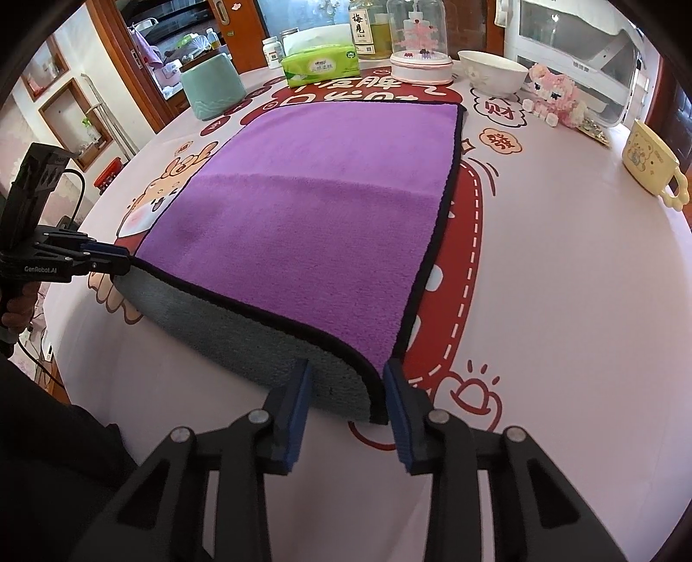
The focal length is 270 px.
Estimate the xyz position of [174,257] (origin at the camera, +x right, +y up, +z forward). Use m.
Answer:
(-0.159, 0.037, 0.204)

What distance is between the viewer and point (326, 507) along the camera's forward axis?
0.110 meters

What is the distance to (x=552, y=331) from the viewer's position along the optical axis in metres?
0.129

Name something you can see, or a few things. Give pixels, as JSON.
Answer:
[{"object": "pink toy", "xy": [555, 97]}, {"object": "white bowl", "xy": [493, 71]}, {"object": "glass dome ornament", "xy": [421, 52]}, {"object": "yellow mug", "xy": [651, 162]}]

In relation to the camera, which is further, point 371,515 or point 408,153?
point 408,153

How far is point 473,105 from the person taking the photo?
0.850 ft

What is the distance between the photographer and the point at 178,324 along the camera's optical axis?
161 mm

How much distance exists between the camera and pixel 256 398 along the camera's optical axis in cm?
14.4

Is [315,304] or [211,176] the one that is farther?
[211,176]

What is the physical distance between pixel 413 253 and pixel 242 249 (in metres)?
0.127

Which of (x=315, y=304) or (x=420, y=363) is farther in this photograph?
(x=315, y=304)

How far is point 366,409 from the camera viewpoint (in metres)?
0.117

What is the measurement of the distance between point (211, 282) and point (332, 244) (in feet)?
0.318

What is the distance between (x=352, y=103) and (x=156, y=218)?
0.926ft

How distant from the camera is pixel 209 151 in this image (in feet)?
0.977

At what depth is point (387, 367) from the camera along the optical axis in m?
0.112

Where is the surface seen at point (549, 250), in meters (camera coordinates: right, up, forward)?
(0.152, 0.035, 0.153)

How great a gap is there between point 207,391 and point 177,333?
0.049 m
